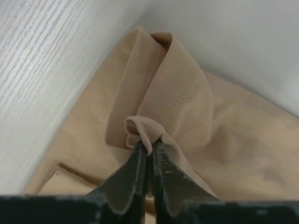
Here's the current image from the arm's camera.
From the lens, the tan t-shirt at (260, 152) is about 230 millimetres away.
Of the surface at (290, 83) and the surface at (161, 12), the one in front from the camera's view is the surface at (161, 12).
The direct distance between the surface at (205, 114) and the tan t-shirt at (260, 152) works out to 71 millimetres.
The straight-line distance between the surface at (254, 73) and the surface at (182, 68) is 67 millimetres.
